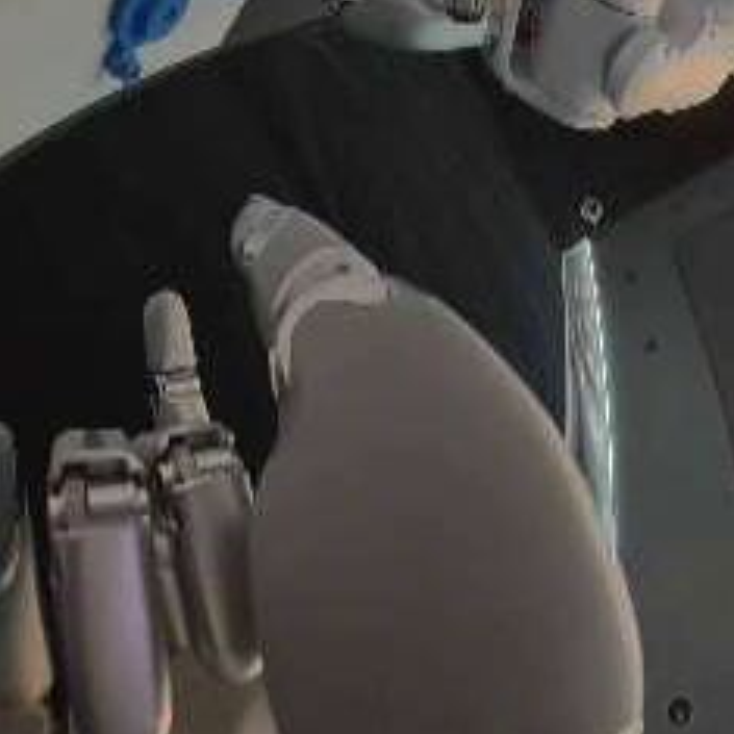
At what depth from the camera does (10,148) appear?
0.595 feet

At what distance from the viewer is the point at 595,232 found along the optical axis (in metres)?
2.332

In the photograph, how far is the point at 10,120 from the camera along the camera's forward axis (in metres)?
0.166

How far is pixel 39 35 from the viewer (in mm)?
142
